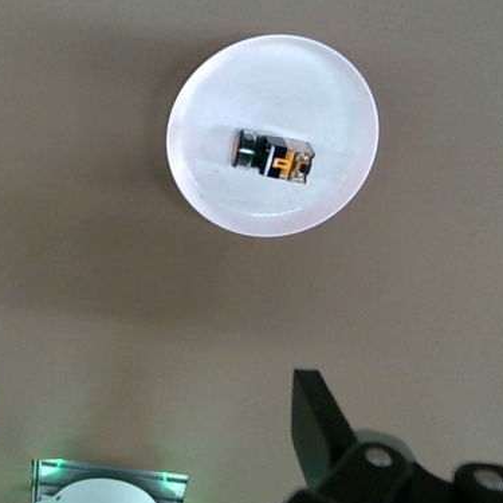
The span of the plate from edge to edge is eighteen centimetres.
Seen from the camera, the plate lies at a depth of forty-five centimetres.
